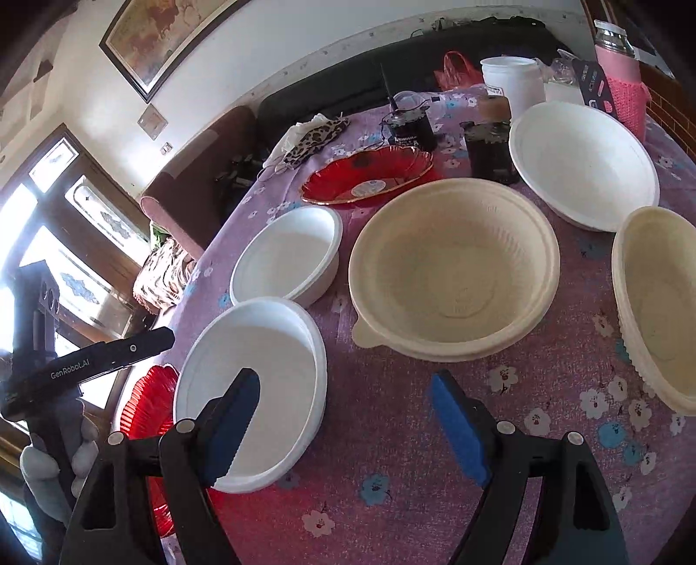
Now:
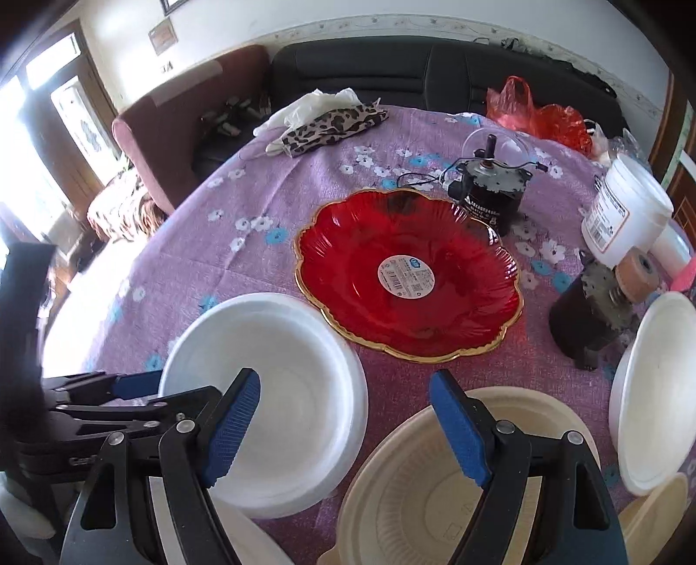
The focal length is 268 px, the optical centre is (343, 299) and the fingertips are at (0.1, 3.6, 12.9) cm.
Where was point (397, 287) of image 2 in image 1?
[362, 193]
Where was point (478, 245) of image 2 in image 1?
[410, 159]
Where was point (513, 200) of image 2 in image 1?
[420, 124]
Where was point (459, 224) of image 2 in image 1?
[396, 155]
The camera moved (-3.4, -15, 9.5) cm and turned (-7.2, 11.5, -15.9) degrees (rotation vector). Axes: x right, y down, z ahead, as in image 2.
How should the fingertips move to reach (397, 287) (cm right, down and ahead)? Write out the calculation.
In image 1: (362, 193)
Lens distortion: small
Corrected for the turn = (362, 193) rotated by (7.2, -11.5, 15.9) degrees = (343, 155)
Shift in y = 155 − 287 = -132 px
Pixels from centre = 155 − 299 = -144 px
Depth = (focal length × move down − pixels from centre × move ahead) / shift = (268 × (-15) − (-144) × 9.5) / (-132) = (-4020 − (-1368)) / (-132) = -2652 / (-132) = 20.1 cm
Right of the camera = (x − centre x) × depth / focal length = (397 − 343) × 20.1 / 268 = 4.1 cm
Down from the camera = (y − centre y) × depth / focal length = (287 − 299) × 20.1 / 268 = -0.9 cm
Offset = (right, down, depth) − fingertips = (4.1, -0.9, 20.1) − (0.1, 3.6, 12.9) = (4.0, -4.5, 7.2) cm
Would the fingertips close on that exact spot? no
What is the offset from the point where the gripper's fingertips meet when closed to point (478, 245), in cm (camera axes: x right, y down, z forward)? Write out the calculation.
In image 1: (410, 159)
Lens distortion: too large to triangulate
Depth by eye ≈ 19.3 cm
Right of the camera ≈ 10.9 cm
Down from the camera ≈ -4.4 cm
Offset = (right, down, depth) − fingertips = (10.9, -4.4, 19.3) − (0.1, 3.6, 12.9) = (10.8, -8.0, 6.4) cm
Would the fingertips close on that exact spot? no
